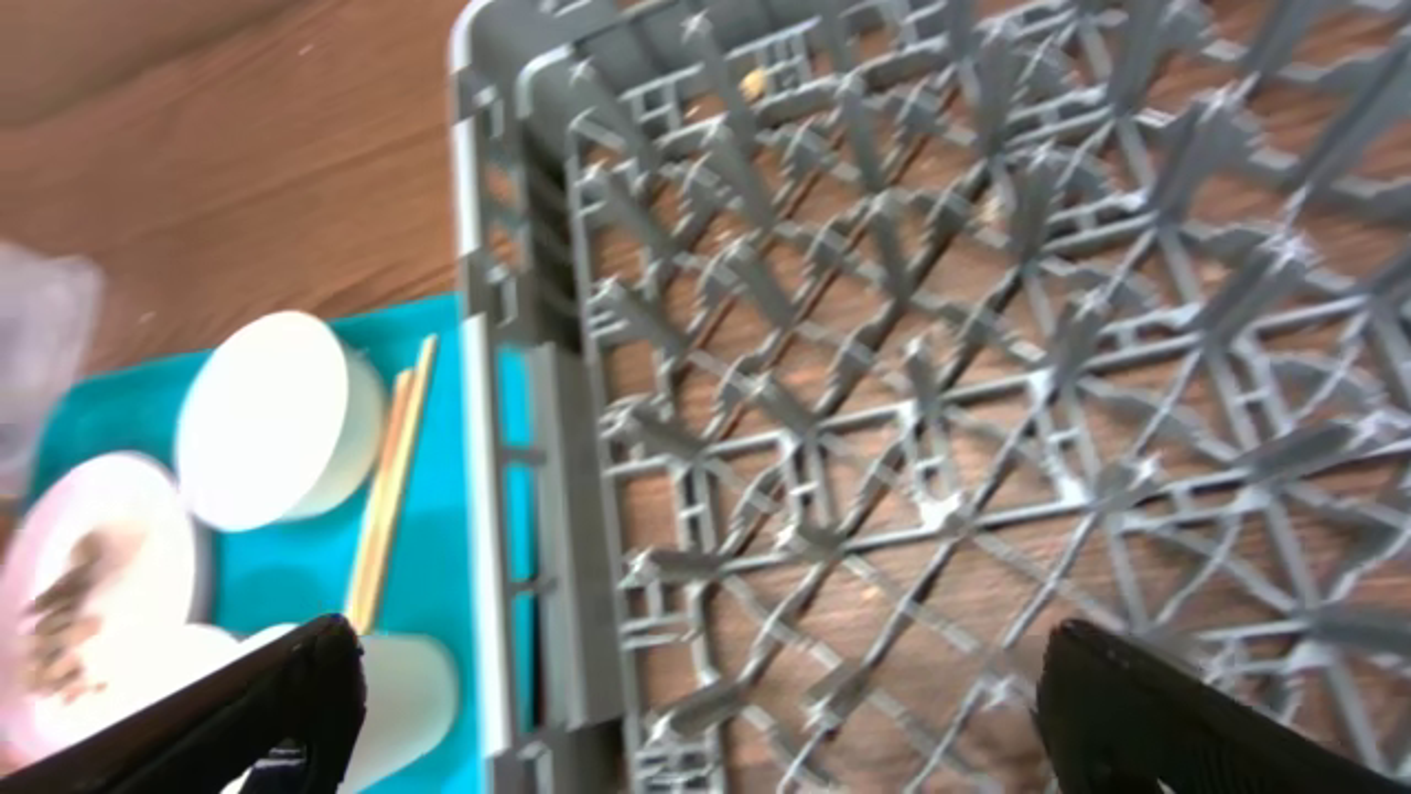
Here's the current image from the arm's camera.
- width of the white bowl at pixel (x=287, y=404) in scene: 119 mm
- the white bowl at pixel (x=287, y=404) observed depth: 398 mm
